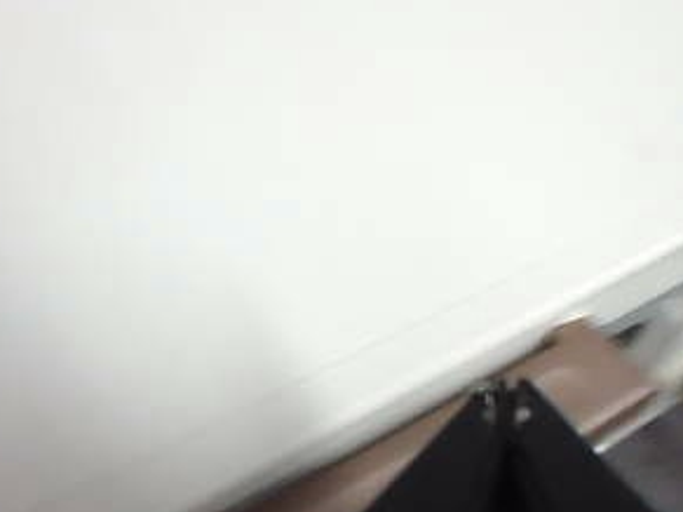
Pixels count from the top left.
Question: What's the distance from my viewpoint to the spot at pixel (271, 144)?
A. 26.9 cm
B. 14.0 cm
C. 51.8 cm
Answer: A.

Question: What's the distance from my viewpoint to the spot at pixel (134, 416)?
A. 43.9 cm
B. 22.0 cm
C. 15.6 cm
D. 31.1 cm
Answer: B.

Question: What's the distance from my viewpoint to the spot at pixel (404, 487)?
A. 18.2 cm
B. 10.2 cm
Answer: B.

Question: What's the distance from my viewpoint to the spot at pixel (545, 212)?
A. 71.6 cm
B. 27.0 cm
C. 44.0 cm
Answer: B.

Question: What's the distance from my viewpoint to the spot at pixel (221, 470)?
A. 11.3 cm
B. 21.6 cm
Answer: B.

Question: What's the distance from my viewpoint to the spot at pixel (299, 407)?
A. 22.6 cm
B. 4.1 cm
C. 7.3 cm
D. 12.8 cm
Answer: A.

